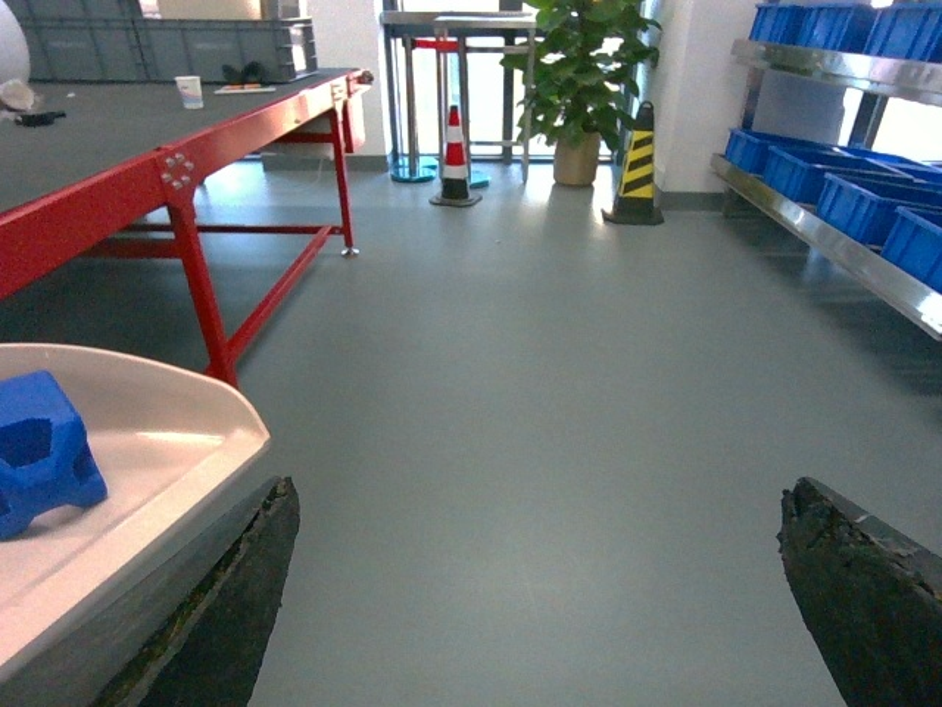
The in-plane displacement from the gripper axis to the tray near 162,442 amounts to 17.7 cm to the left and 11.6 cm down.
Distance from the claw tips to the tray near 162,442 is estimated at 26.7 cm.
